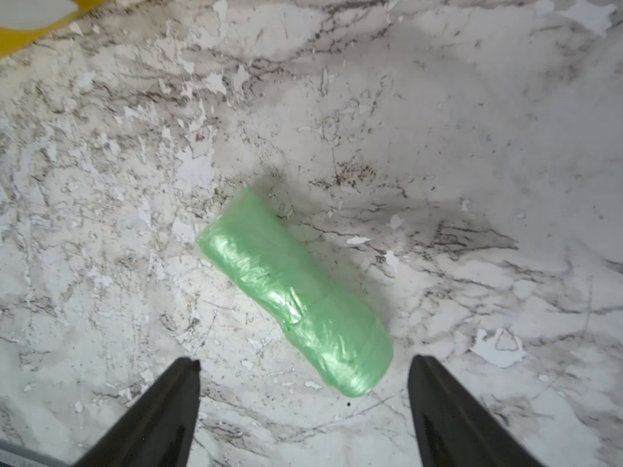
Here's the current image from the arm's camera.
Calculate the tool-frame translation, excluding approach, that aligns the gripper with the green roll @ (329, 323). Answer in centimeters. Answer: The gripper should go 1.4cm right and 2.3cm down.
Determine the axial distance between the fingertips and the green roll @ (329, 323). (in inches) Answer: Something like 1.7in.
